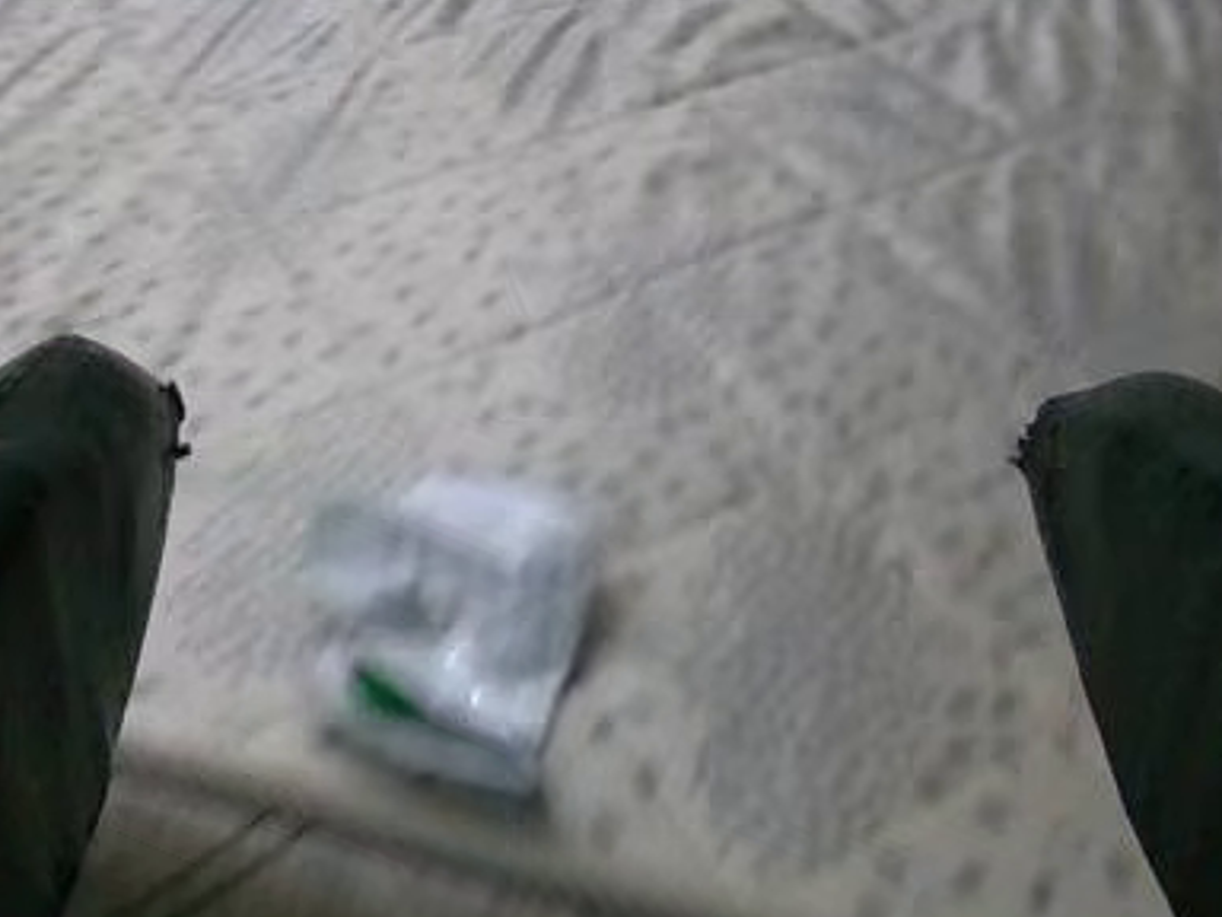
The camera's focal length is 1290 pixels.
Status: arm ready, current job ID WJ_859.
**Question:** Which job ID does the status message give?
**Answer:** WJ_859

**Question:** For a two-finger grasp, how wide is the crumpled white wrapper at (453,625)? [cm]
**Answer:** 7.5

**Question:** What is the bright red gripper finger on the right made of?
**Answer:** It isn't red; it's dark green or black.

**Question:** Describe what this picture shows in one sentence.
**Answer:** A blurry, shiny white and silver packet with a green mark lies on a pale, textured, quilted-looking surface between two dark gripper fingers.

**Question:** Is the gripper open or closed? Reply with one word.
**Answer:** Open

